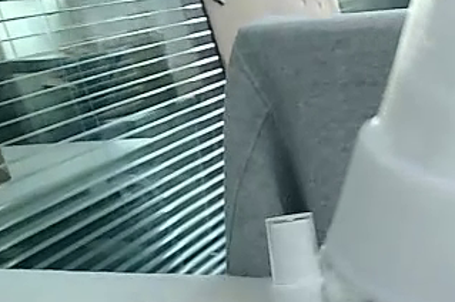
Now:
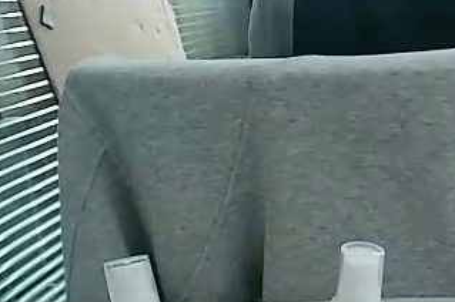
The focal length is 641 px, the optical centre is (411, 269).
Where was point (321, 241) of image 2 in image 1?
out of view
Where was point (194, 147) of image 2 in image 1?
[357, 105]
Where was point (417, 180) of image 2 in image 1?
out of view
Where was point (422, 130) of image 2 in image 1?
out of view
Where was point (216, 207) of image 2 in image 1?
hidden
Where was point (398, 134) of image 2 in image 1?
out of view
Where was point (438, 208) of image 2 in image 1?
out of view
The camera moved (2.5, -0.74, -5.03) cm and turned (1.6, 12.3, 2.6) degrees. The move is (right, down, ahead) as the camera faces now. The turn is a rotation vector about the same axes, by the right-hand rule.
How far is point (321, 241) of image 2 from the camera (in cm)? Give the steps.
Same point in image 1: out of view, so can't triangulate
Estimated depth ≈ 52.3 cm
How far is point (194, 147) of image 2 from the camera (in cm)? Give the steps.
Same point in image 1: (357, 105)
Lens distortion: small
Without the rotation = (357, 105) rotated by (-1.6, -12.3, -2.6) degrees = (207, 123)
Shift in y = 123 - 147 = -24 px
Pixels from centre = 123 - 269 = -146 px
Depth = (focal length · move down - pixels from centre · move ahead) / shift = (641 · (-0.74) - (-146) · (-5.03)) / (-24) = (-474.34 - 734.38) / (-24) = -1208.72 / (-24) = 50.4 cm
